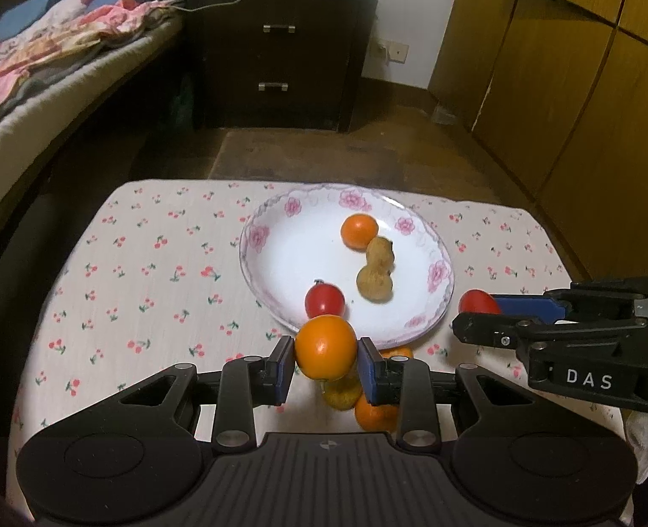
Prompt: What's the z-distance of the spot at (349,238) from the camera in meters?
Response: 0.289 meters

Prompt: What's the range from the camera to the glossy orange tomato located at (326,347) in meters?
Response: 0.138 meters

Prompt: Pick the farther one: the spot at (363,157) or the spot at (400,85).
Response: the spot at (400,85)

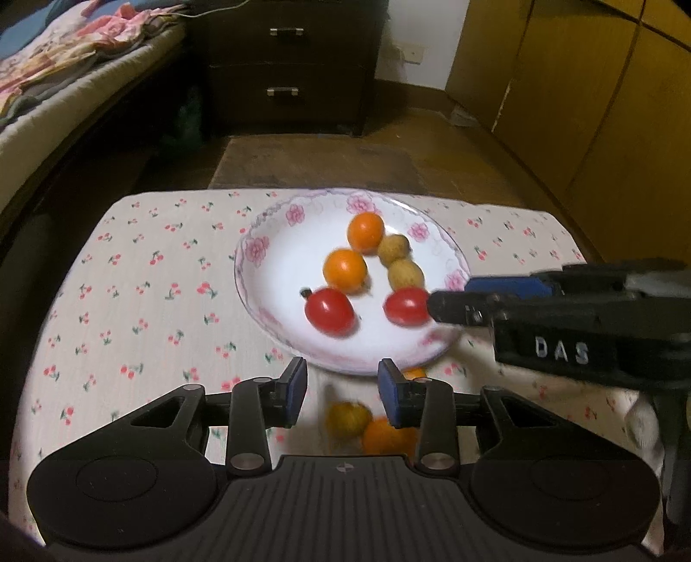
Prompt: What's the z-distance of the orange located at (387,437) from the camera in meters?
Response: 0.170 meters

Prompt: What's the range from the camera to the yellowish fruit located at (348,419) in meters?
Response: 0.180 meters

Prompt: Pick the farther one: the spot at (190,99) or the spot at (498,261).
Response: the spot at (190,99)

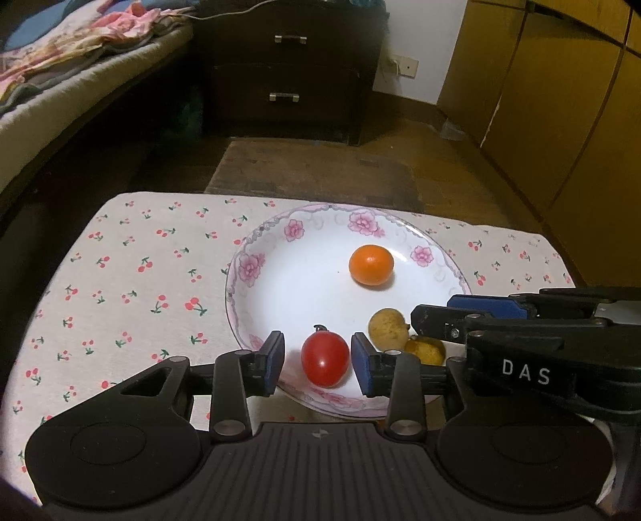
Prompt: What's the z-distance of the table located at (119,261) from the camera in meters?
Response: 0.227 meters

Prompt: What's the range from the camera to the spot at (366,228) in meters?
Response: 0.269 meters

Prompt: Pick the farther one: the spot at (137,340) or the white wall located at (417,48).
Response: the white wall located at (417,48)

